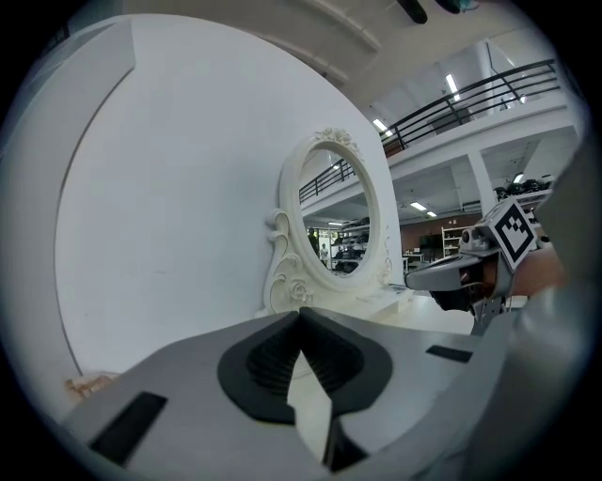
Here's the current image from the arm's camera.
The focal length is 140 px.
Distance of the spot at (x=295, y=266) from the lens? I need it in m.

around 0.407 m

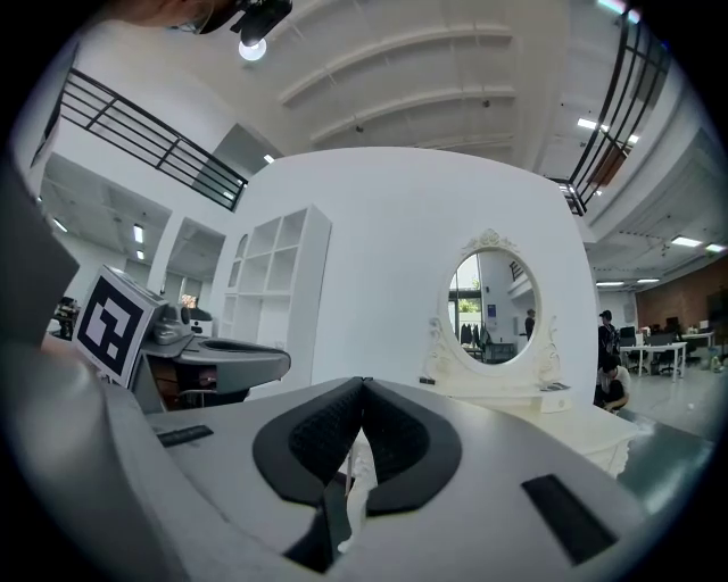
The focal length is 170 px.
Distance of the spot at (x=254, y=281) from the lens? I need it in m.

around 1.352 m

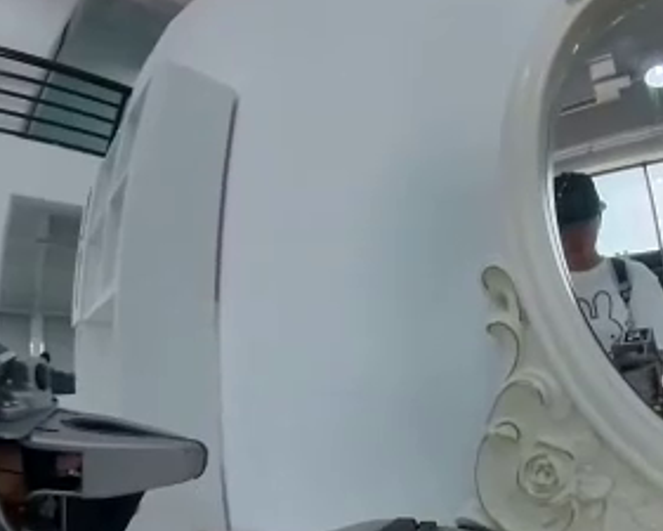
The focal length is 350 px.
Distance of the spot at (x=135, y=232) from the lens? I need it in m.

around 0.834 m

